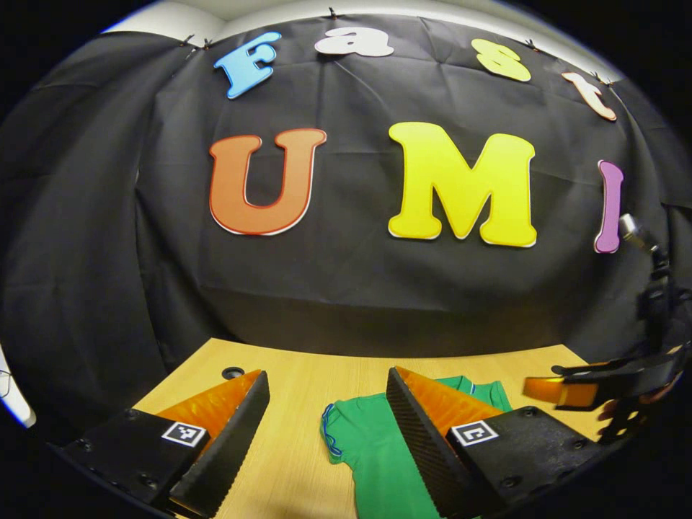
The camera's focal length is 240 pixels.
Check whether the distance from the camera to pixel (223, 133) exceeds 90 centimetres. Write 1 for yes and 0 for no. 0
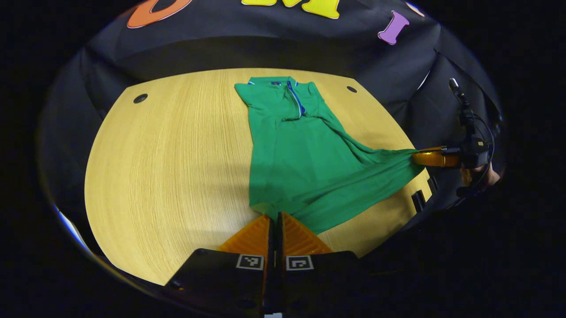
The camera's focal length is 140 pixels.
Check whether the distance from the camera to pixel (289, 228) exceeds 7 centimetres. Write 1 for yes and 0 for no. 1
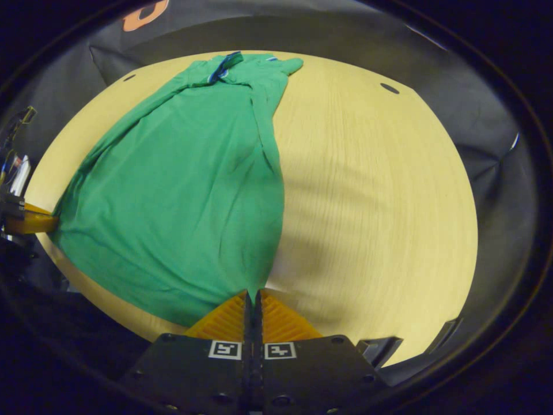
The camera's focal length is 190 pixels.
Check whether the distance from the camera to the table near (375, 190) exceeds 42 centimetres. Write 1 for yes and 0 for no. 0
